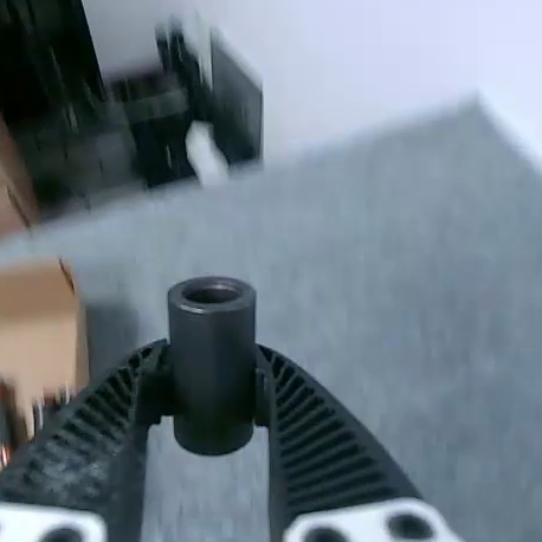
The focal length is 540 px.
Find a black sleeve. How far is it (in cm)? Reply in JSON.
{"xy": [212, 331], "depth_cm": 11.7}
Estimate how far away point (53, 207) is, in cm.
145.6
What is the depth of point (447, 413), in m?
0.38
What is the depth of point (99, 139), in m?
1.58
